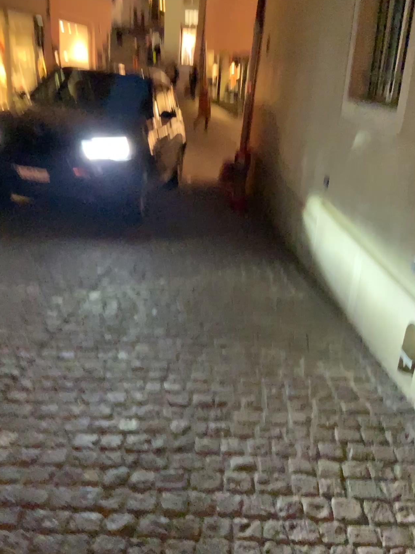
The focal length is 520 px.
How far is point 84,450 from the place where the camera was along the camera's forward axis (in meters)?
2.05

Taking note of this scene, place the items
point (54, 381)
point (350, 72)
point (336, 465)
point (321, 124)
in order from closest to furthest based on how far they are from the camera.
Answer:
point (336, 465), point (54, 381), point (350, 72), point (321, 124)

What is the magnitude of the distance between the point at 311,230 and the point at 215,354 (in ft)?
6.06

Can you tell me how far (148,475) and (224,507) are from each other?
315mm

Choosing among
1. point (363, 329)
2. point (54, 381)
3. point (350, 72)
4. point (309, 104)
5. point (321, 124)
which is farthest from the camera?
point (309, 104)

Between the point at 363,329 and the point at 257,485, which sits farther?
the point at 363,329

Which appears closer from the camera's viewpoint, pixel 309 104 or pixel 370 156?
pixel 370 156

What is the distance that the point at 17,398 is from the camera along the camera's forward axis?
2.41 meters

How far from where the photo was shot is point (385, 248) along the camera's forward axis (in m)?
2.76

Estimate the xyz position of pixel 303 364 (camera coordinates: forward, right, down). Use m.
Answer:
(2.77, 0.51, 0.46)

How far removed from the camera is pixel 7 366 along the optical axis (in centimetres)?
269

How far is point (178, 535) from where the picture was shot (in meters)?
1.66

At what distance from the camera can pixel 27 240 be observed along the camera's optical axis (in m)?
4.96

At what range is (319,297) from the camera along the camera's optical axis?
379 centimetres

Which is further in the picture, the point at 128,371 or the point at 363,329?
the point at 363,329

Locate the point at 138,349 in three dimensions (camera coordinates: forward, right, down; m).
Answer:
(2.93, -0.39, 0.41)

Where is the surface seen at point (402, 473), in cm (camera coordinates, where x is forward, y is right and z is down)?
(193, 71, 72)

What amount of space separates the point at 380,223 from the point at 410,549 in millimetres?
1708

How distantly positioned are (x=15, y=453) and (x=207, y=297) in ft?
6.37

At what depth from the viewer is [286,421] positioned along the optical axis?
2.26m

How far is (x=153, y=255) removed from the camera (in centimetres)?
477

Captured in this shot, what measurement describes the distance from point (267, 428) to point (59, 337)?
143 cm

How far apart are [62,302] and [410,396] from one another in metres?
2.27
